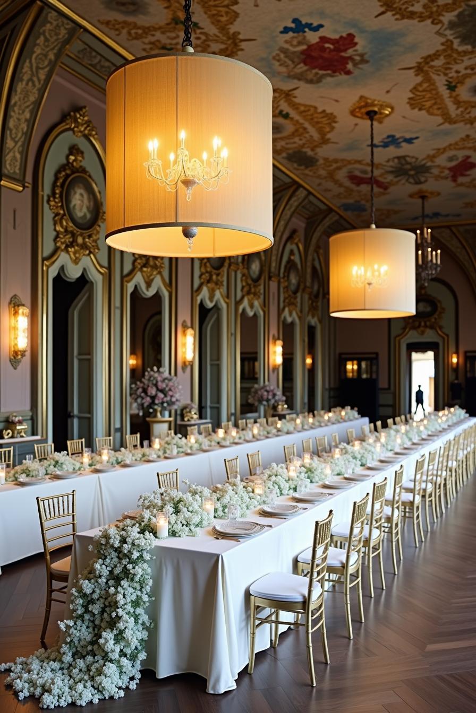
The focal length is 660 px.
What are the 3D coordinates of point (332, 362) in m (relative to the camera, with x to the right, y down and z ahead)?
(3.35, 0.20, 23.23)

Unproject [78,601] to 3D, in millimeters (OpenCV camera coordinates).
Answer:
(-997, 1536, 4121)

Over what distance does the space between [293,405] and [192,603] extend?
51.6 ft

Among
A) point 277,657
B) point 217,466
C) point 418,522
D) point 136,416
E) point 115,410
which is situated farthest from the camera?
point 136,416

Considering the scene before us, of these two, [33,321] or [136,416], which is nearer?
[33,321]

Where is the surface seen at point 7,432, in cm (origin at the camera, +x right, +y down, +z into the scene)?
(-315, 104, 898)

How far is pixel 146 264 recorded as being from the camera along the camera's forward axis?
12.4 meters

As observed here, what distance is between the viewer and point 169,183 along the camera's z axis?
13.1 ft

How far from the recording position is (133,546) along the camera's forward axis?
163 inches

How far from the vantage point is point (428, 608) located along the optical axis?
5586 millimetres

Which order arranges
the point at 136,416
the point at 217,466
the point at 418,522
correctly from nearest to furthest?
the point at 418,522 < the point at 217,466 < the point at 136,416

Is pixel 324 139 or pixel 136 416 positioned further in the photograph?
pixel 136 416

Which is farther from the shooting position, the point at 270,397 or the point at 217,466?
the point at 270,397

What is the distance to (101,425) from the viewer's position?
11.2 metres

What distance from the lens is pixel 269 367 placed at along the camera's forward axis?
17672 millimetres

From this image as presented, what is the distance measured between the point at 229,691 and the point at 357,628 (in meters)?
1.48

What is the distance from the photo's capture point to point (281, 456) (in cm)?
1177

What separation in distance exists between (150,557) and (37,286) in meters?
6.51

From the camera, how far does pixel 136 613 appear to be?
4.07 m

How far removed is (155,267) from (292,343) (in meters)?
11.2

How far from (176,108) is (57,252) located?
264 inches

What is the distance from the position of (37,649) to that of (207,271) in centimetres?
1088

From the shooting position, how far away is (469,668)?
4.44 metres
